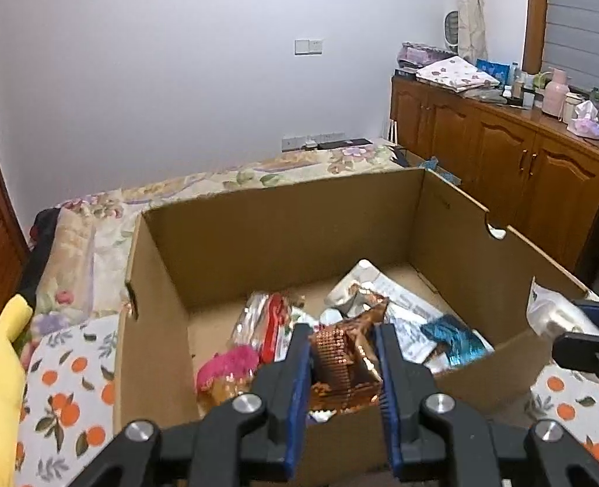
Query: How far into the scene is the copper foil snack at 345,363, counting from the camera?
Result: 0.11 m.
Query: How much more distant than the open cardboard box at 158,322 is the point at 395,82?
Result: 1.86 m.
Query: Could you check if the wooden cabinet at 521,163 is closer to the camera than 3 m? Return a boolean.
Result: True
Query: Please report the distance between the lens and the point at 484,334.
Result: 0.31 m.
